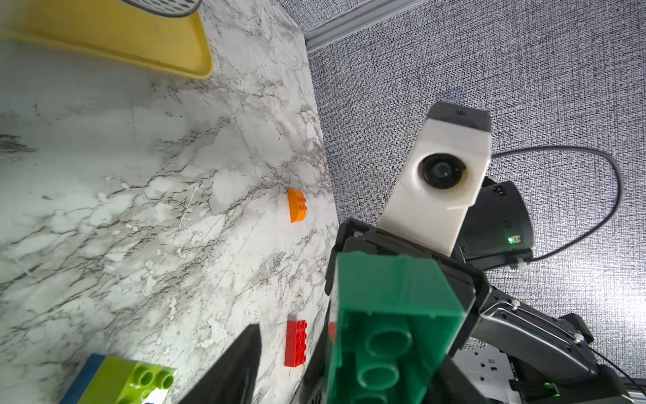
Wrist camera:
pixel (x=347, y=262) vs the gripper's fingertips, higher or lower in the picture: higher
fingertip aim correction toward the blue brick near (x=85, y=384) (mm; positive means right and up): (-163, -77)
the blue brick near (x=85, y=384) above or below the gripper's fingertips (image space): below
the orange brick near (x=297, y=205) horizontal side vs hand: left
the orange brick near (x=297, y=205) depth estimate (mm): 429
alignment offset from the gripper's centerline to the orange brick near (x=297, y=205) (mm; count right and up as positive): (-62, -105)
